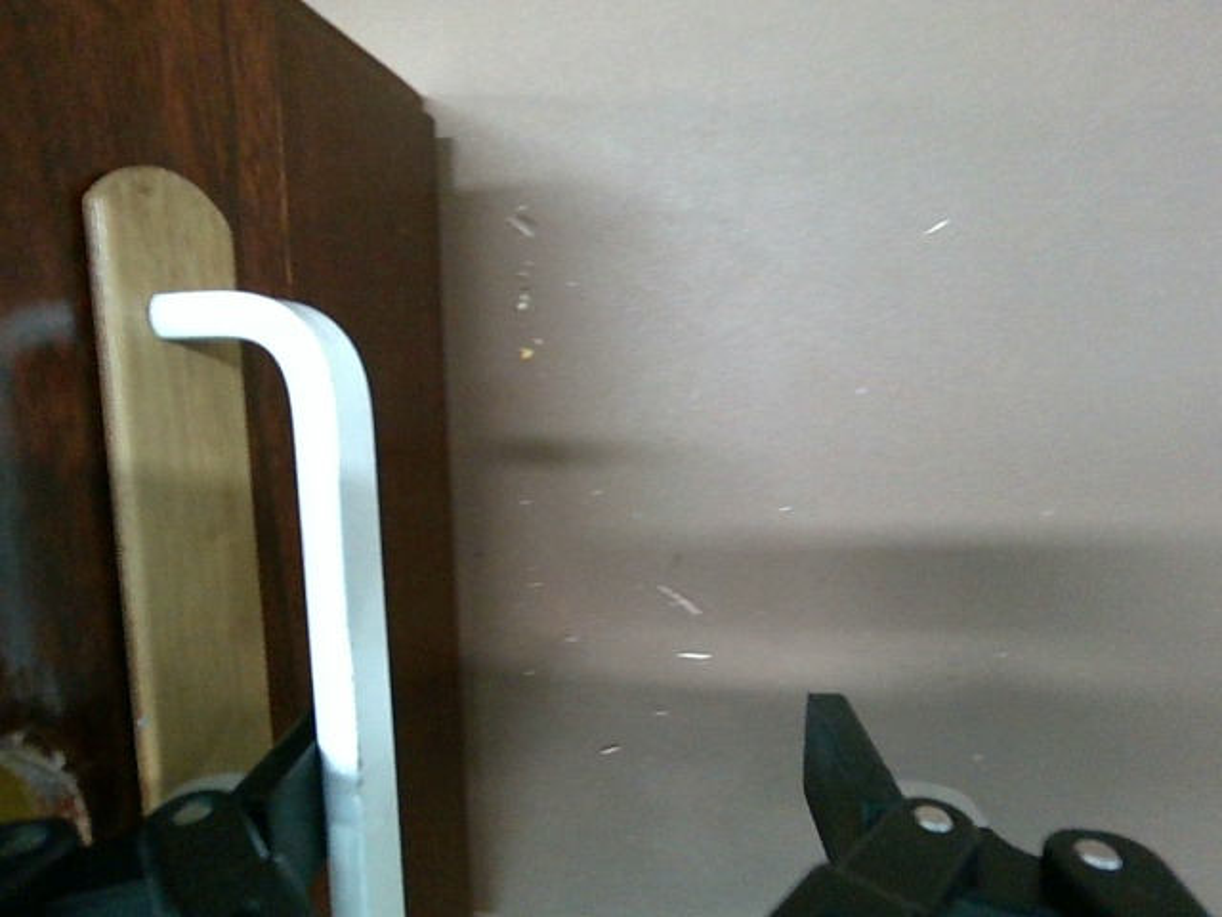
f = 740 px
- What is the maximum extent of the pale wooden strip?
a. 66 millimeters
b. 121 millimeters
- b
- Is the width of the pale wooden strip above 40 millimeters?
a. No
b. Yes
- a
